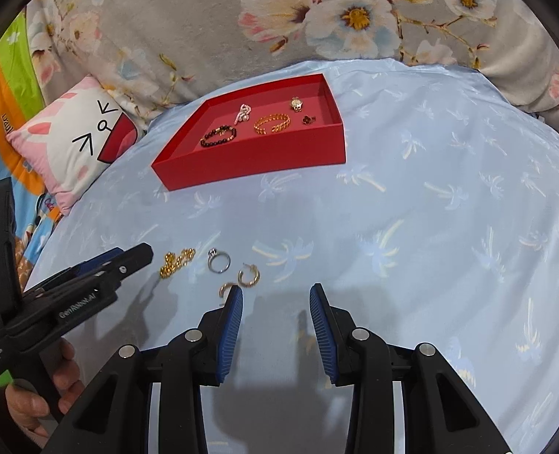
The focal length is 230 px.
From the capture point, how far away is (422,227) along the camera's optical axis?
16.5 centimetres

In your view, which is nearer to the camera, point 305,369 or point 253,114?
point 305,369

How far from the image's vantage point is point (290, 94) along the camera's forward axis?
0.389 m

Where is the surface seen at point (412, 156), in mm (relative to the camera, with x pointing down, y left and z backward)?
(-83, -155, -225)

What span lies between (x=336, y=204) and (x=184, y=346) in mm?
175

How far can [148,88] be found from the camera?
500 mm

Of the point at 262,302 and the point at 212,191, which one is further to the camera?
the point at 212,191

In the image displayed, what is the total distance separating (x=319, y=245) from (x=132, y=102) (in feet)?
2.477

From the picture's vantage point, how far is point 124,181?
379mm

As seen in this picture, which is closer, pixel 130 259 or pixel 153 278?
pixel 130 259

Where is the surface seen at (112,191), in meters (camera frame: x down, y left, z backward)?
(-0.076, 0.338, -0.370)

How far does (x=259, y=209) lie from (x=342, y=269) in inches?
4.05

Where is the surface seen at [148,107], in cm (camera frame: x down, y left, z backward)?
(-38.3, 41.1, -56.5)

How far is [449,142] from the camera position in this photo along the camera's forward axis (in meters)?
0.228

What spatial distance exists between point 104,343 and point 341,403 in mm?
224

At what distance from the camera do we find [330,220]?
0.194 meters

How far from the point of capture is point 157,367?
2.47 inches

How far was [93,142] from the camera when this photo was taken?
433 mm

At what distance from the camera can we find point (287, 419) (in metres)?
0.102

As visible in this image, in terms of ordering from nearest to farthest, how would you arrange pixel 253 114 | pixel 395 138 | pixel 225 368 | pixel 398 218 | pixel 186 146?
1. pixel 225 368
2. pixel 398 218
3. pixel 395 138
4. pixel 186 146
5. pixel 253 114

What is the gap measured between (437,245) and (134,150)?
621 millimetres

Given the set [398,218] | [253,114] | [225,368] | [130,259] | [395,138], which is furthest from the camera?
[253,114]

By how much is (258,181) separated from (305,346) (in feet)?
0.598
